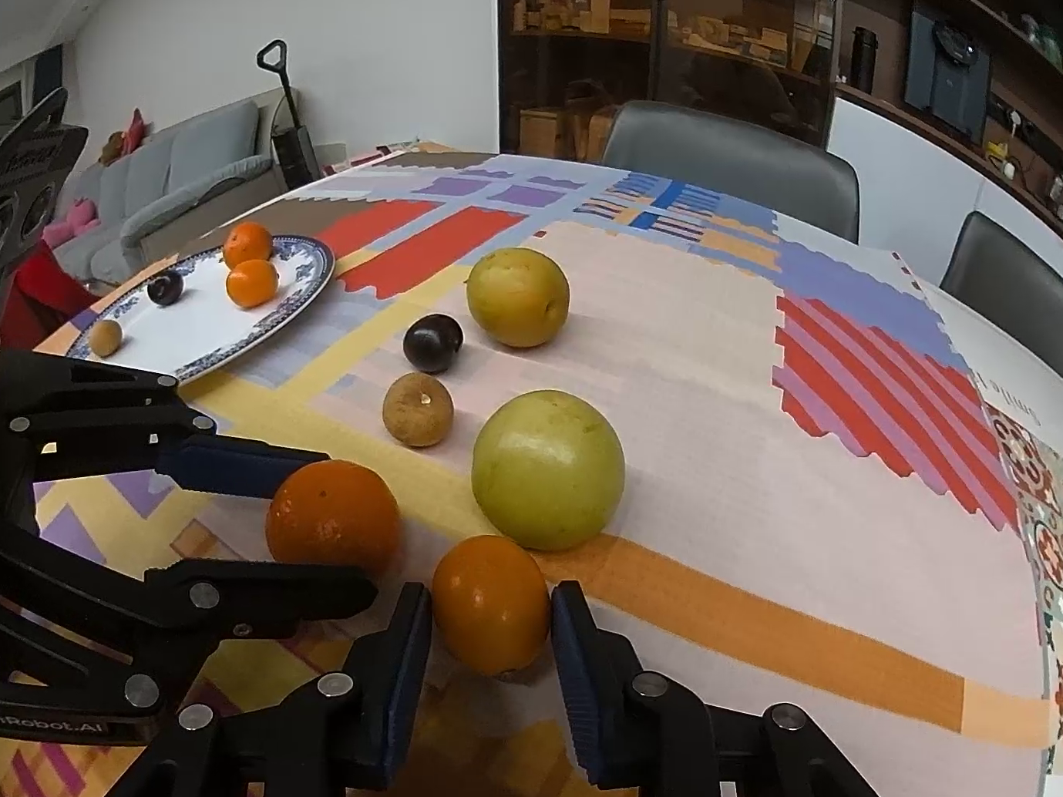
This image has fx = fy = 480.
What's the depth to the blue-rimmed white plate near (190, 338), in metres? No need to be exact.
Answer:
0.25
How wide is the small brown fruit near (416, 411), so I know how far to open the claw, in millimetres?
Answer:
27
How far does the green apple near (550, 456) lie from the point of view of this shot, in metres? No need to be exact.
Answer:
0.13
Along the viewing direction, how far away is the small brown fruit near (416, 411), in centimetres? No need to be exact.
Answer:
17
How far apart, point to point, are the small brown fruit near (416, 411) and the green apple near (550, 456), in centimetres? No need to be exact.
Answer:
6
